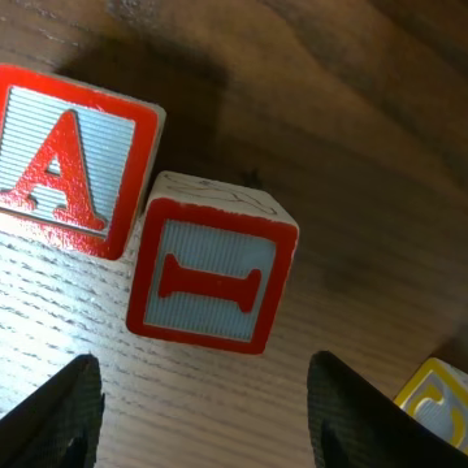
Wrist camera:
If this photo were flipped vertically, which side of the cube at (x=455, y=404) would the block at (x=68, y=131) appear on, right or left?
left

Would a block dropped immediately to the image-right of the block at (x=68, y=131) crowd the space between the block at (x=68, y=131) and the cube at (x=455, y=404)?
yes

